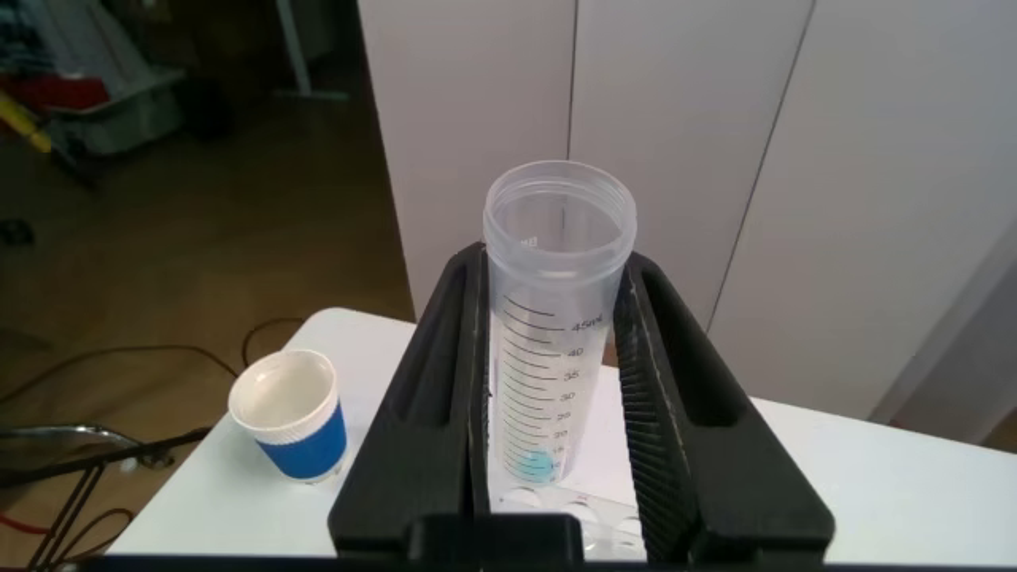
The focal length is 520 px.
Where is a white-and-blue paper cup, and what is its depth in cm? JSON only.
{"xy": [283, 394], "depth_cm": 39.8}
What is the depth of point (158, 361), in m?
1.58
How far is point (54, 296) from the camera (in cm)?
184.2
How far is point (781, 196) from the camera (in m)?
1.01
